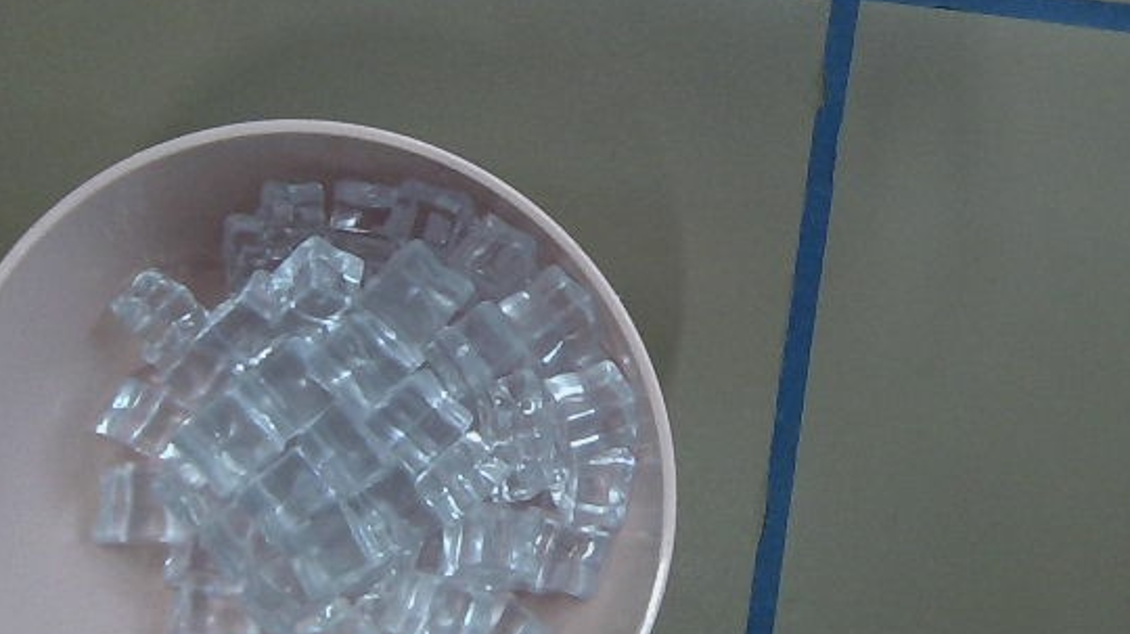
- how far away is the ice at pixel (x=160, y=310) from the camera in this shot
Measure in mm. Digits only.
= 306
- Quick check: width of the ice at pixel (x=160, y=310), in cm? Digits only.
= 2.6
